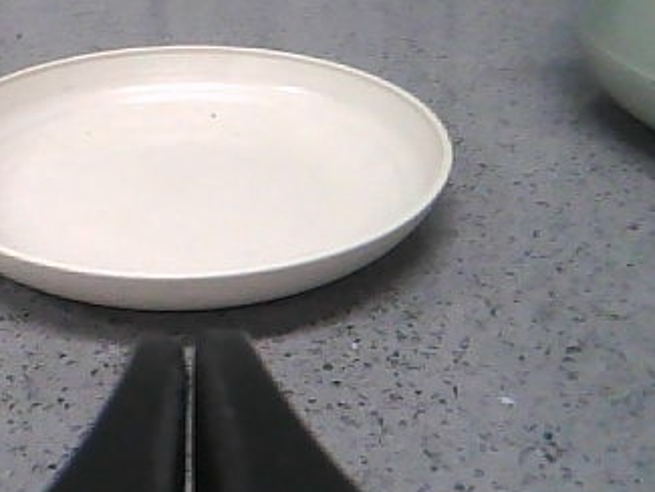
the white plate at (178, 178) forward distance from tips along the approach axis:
254 millimetres
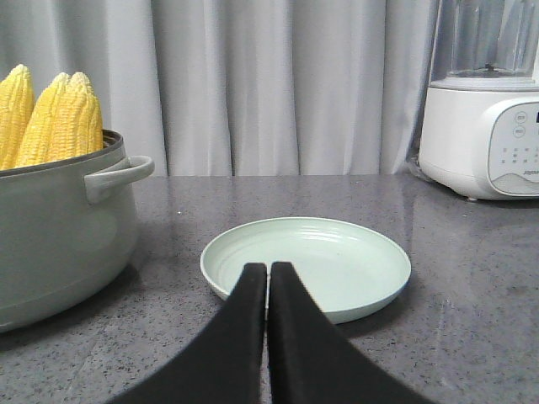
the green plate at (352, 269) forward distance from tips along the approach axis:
258 millimetres
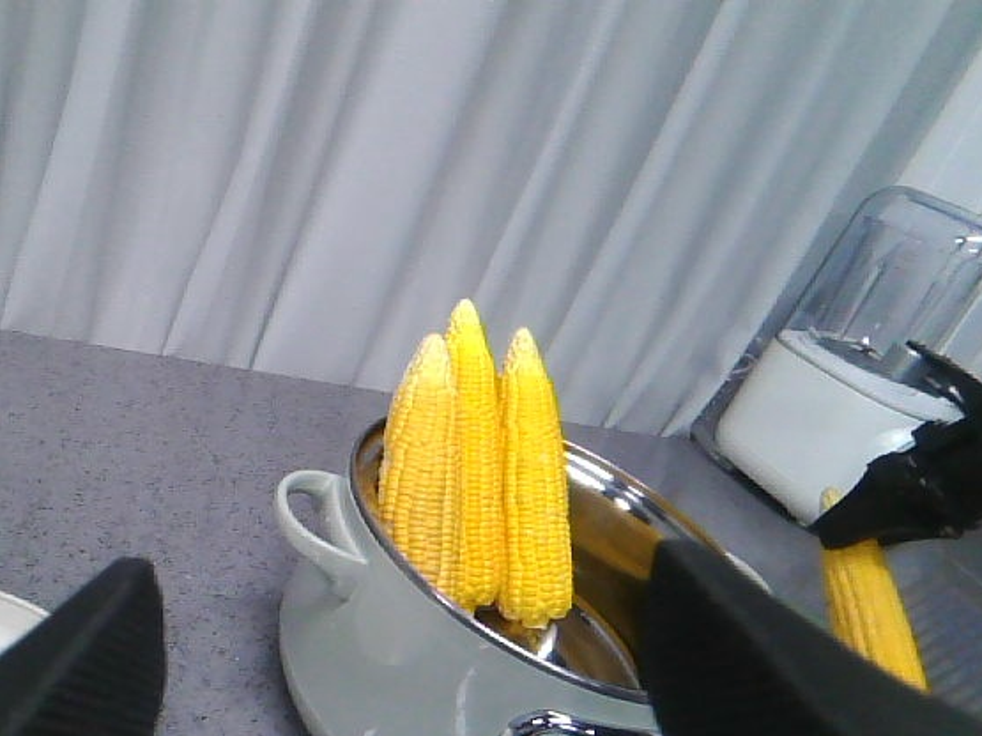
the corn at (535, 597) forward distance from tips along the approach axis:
313 millimetres
